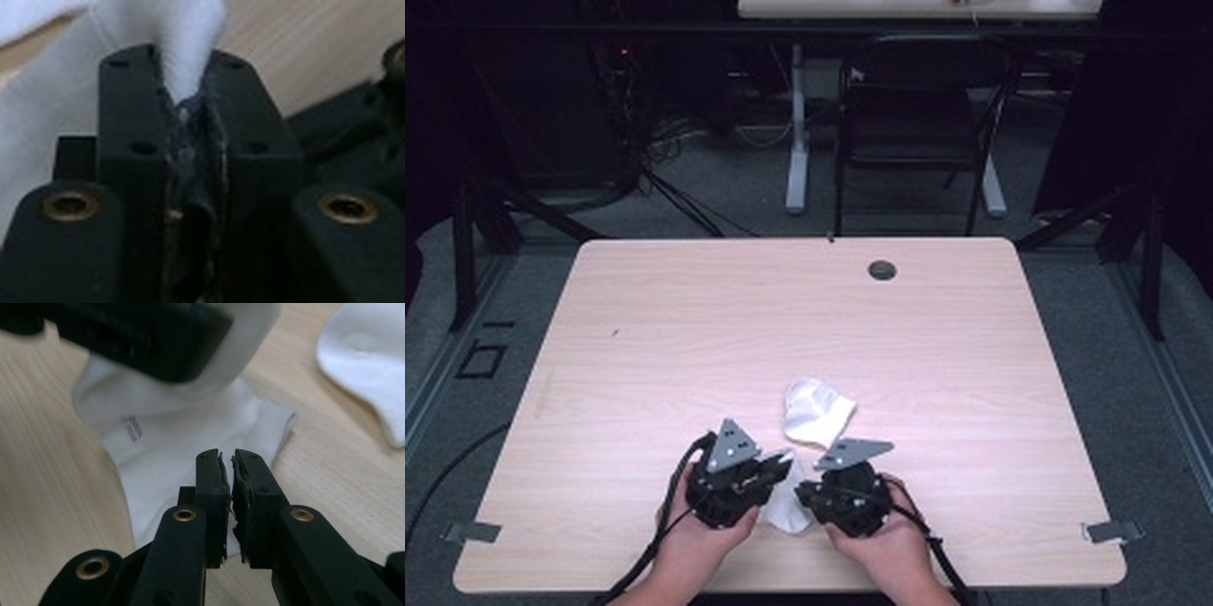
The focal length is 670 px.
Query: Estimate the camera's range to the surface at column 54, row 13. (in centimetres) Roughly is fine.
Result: approximately 18 centimetres
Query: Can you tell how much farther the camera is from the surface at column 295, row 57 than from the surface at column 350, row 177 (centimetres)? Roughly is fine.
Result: approximately 8 centimetres
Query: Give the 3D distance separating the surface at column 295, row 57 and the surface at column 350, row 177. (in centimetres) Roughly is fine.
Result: approximately 9 centimetres
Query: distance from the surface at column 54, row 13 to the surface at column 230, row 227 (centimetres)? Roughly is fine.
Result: approximately 12 centimetres
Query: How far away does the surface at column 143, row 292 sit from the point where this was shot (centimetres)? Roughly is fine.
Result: approximately 8 centimetres
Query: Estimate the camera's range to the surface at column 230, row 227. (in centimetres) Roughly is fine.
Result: approximately 8 centimetres
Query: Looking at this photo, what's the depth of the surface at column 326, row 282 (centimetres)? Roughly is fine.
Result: approximately 7 centimetres
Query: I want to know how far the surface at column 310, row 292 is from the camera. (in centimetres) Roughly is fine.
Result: approximately 7 centimetres
